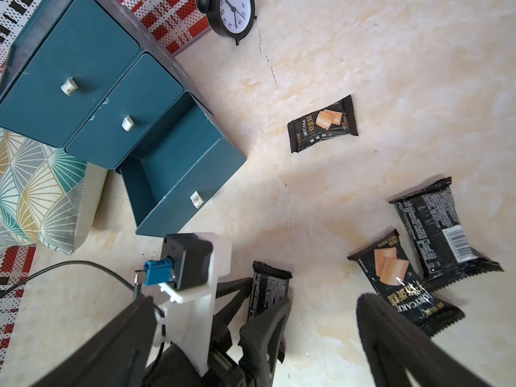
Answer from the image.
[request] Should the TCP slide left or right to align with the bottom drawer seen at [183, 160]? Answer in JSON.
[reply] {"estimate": "left"}
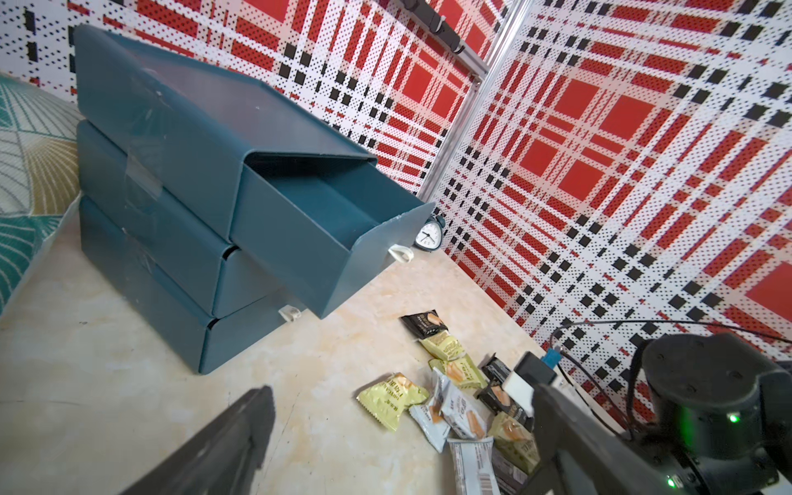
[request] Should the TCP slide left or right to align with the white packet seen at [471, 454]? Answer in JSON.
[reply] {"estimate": "right"}
